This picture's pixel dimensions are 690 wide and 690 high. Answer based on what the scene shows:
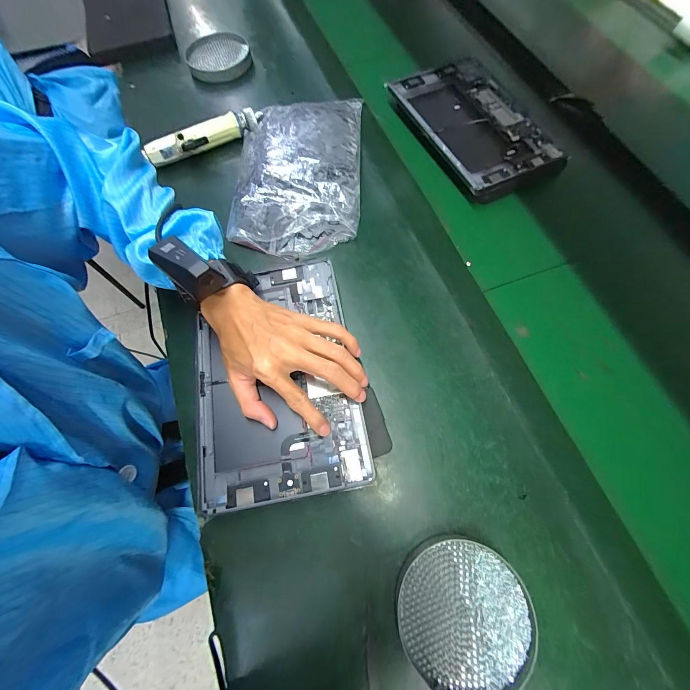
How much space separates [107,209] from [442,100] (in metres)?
0.514

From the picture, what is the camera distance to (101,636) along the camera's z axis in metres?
0.222

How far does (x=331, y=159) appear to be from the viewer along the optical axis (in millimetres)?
418

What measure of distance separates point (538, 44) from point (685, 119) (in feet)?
1.136

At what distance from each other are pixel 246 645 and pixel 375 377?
27.8 cm

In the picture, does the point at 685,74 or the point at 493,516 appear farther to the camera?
the point at 685,74

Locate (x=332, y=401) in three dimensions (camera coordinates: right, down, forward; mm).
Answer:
(-13, 59, 311)

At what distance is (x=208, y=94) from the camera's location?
53.1 centimetres

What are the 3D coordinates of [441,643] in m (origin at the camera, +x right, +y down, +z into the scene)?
(0.083, 0.256, 0.255)

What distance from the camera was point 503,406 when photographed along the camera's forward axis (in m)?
0.325

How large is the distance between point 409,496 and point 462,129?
52.4cm

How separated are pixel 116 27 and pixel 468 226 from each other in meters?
0.740

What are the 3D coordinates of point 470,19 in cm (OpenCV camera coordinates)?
(26.4, -68.4, 62.4)

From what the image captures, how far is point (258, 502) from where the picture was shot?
0.280 metres

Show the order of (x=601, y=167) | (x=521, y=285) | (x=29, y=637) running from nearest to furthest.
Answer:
(x=29, y=637), (x=521, y=285), (x=601, y=167)

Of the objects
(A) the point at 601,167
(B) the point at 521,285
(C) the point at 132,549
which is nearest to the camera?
(C) the point at 132,549

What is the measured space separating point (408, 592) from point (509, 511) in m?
0.123

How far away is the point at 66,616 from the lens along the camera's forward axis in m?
0.220

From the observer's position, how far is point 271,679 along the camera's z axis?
0.872ft

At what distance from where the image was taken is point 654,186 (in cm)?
46.0

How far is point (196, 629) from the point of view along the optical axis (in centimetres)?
88.3

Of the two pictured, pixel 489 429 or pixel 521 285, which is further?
pixel 521 285

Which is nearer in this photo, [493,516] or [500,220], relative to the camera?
[493,516]
